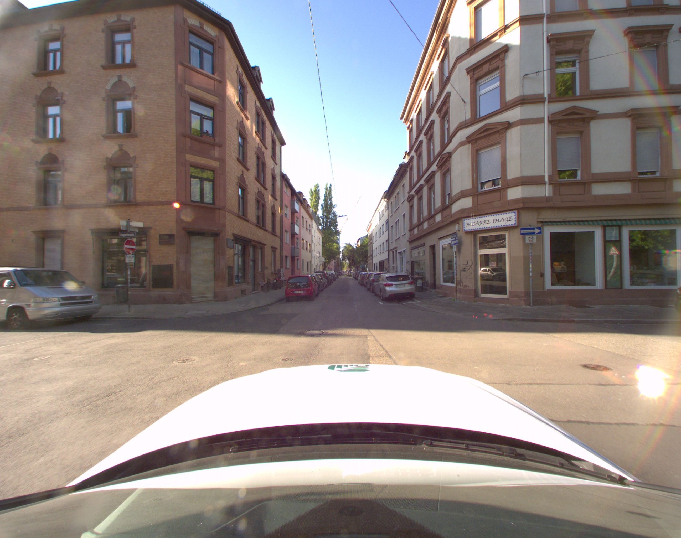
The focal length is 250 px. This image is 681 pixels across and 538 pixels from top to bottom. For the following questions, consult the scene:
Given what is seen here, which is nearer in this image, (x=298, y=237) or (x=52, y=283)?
(x=52, y=283)

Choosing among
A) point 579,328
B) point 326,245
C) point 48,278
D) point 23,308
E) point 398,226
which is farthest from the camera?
point 326,245

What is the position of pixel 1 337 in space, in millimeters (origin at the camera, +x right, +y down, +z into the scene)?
(-8997, 1816, 6660)

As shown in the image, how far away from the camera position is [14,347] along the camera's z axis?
5.71 meters

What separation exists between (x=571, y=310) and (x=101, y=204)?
811 inches

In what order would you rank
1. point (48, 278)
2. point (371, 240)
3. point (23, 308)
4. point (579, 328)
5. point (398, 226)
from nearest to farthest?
1. point (579, 328)
2. point (23, 308)
3. point (48, 278)
4. point (398, 226)
5. point (371, 240)

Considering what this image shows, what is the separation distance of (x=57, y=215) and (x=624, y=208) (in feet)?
83.2

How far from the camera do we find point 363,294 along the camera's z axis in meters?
17.6

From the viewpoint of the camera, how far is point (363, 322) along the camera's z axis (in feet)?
24.9

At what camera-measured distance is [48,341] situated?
20.0ft

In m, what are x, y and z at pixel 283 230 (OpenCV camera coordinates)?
(-6.25, -3.70, 25.73)

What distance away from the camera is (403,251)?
82.0ft

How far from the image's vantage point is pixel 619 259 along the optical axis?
10.1 metres

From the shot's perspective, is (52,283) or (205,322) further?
(52,283)

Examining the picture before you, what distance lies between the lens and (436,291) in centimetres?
1573

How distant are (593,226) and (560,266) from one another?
196 centimetres

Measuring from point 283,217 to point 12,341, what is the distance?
20.7m

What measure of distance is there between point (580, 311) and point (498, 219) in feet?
14.4

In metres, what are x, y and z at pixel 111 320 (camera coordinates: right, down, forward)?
(-8.44, 1.89, 9.21)

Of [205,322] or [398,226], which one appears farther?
[398,226]

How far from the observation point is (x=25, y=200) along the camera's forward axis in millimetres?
12729

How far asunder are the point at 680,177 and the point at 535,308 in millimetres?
7540

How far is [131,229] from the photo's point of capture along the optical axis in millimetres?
10231
